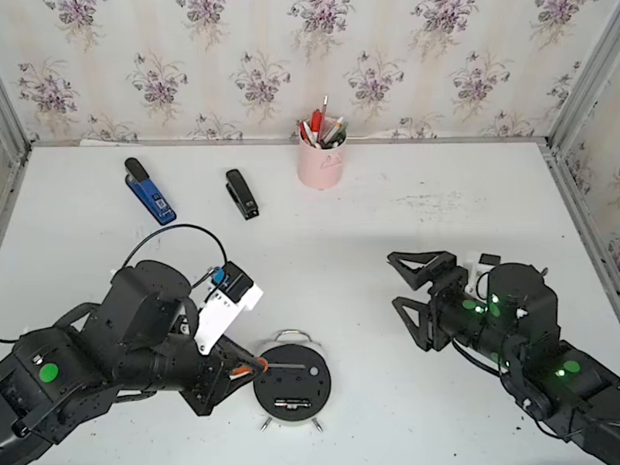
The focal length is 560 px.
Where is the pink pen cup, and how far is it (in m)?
(321, 157), 1.085 m
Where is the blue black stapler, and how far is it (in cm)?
(155, 201), 108.2 cm
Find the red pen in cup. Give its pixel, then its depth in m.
(317, 116), 1.091 m
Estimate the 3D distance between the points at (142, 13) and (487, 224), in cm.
77.3
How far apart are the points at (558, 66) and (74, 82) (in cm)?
97.7
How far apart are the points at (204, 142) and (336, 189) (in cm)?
32.1
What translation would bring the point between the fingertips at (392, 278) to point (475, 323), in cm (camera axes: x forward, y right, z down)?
-12.3, 7.1, 3.6
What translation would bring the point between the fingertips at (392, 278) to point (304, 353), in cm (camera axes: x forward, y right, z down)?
9.7, -11.7, 13.2
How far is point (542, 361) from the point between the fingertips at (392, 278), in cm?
23.2
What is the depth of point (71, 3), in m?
1.02
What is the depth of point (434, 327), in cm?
70.8
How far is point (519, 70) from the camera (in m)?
1.15
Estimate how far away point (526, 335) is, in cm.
59.4
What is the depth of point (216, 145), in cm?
126.5
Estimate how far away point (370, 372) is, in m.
0.91
